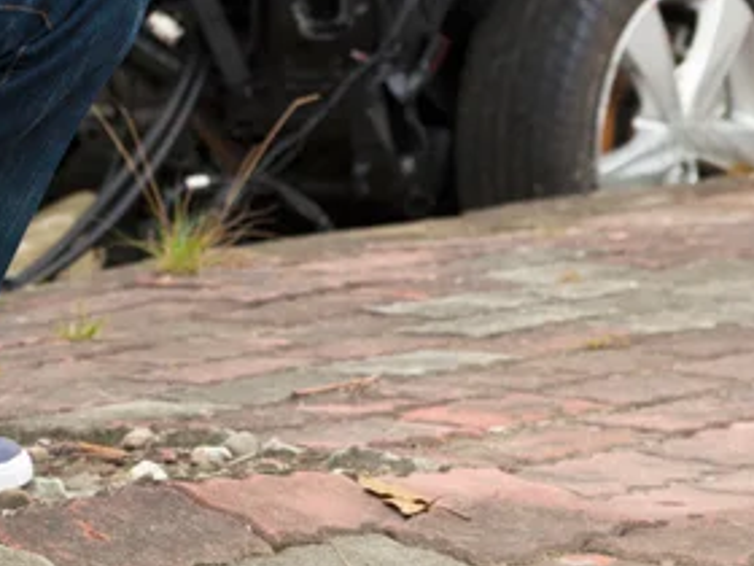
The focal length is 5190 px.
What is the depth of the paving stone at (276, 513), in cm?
563.5
